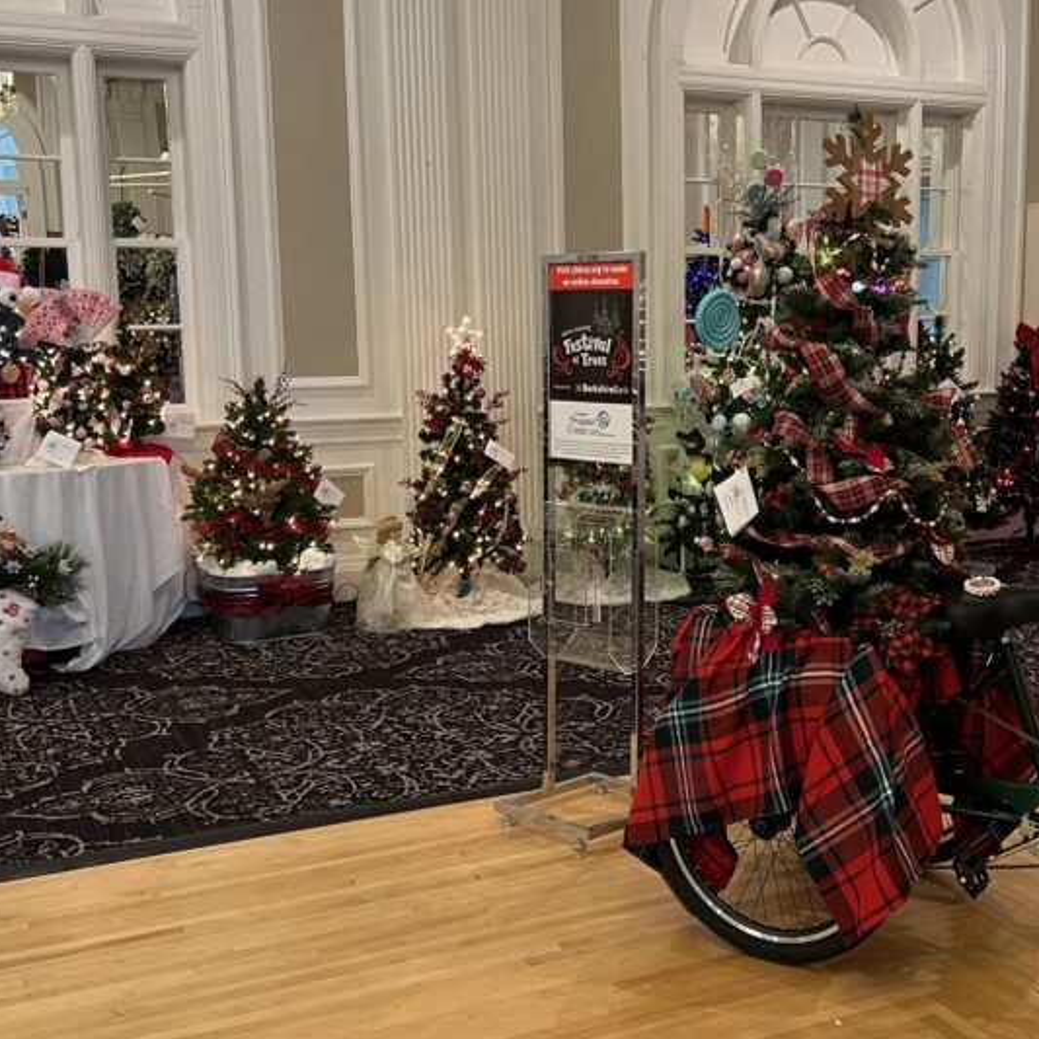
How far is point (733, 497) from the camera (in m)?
3.33
